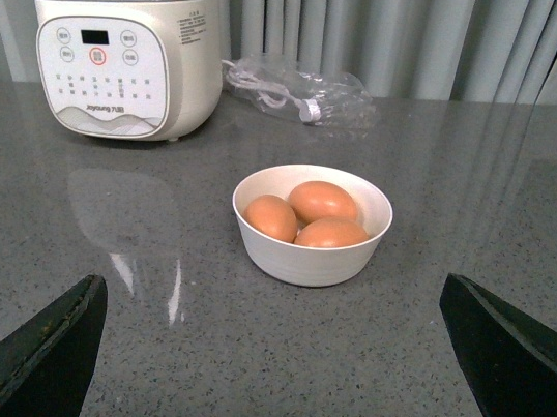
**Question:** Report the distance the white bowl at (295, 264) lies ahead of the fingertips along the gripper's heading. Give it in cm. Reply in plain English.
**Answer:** In the gripper's forward direction, the gap from the tips to the white bowl at (295, 264) measures 14.4 centimeters.

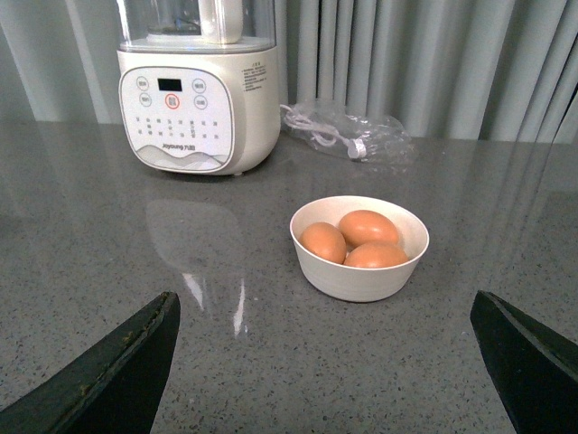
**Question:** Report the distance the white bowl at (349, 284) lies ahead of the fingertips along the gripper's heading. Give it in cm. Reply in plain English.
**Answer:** In the gripper's forward direction, the gap from the tips to the white bowl at (349, 284) measures 14.4 centimeters.

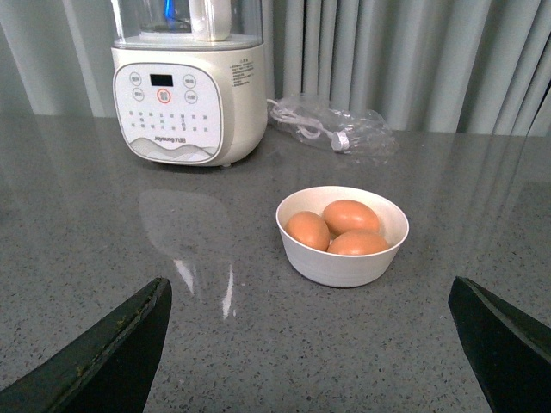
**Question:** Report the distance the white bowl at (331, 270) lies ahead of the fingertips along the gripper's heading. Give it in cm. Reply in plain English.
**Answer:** In the gripper's forward direction, the gap from the tips to the white bowl at (331, 270) measures 14.2 centimeters.

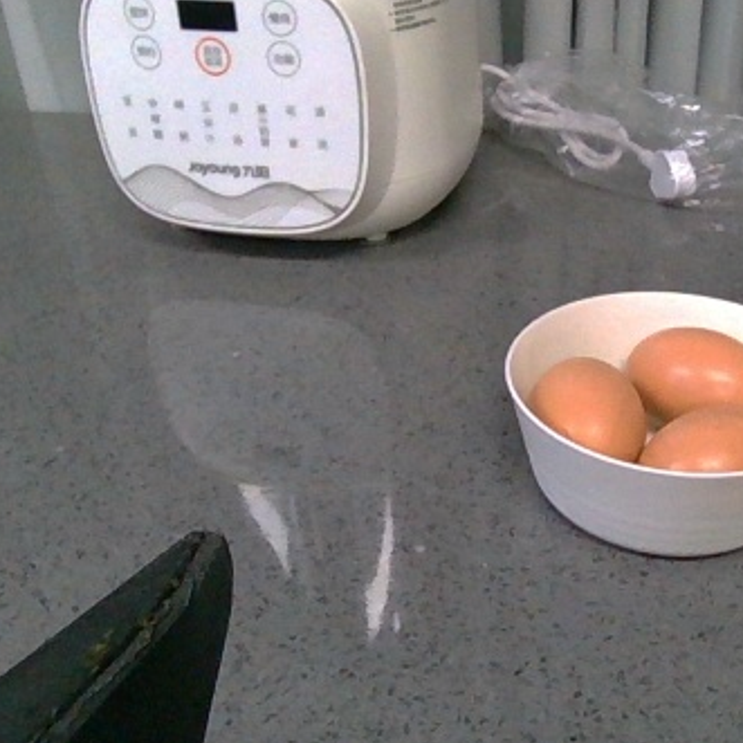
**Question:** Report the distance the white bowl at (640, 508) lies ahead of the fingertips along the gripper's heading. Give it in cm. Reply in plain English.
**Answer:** In the gripper's forward direction, the gap from the tips to the white bowl at (640, 508) measures 14.3 centimeters.

